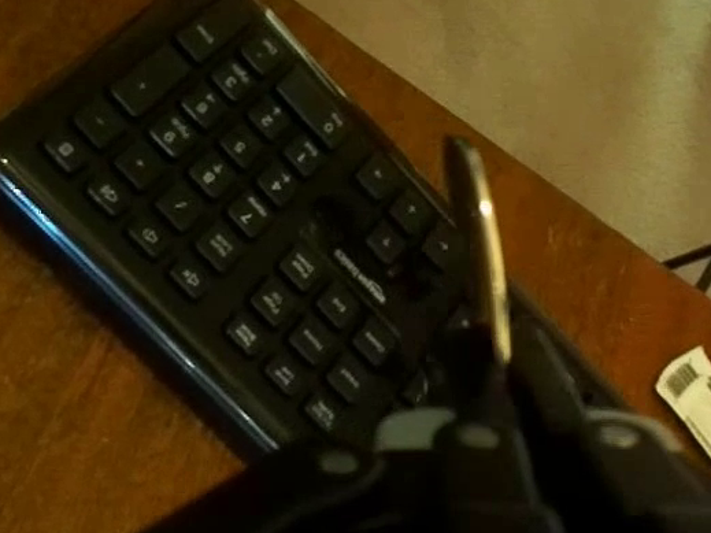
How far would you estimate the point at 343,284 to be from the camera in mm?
370

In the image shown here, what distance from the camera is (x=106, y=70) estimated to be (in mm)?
344

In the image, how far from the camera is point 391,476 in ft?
0.416

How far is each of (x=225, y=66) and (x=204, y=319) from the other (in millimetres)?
99

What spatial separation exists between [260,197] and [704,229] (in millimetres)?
1544

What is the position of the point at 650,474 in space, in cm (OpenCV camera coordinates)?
(3.5, 2.5, 12.1)

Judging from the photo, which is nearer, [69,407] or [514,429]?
[514,429]

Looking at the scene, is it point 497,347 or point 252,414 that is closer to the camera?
point 497,347

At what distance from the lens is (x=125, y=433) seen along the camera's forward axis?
1.074 feet

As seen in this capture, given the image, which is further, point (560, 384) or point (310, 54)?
point (310, 54)

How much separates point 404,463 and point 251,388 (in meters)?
0.207

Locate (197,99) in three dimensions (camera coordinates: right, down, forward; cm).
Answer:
(-5.6, -6.0, 35.7)

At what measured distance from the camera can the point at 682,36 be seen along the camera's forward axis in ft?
6.197

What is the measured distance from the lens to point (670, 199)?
1.745m

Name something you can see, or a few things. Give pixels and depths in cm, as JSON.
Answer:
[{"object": "paper slip", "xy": [704, 406], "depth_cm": 47.6}]

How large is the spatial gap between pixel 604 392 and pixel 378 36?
1.130 metres

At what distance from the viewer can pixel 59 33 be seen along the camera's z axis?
35.8 centimetres

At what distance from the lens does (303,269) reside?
35.8 centimetres
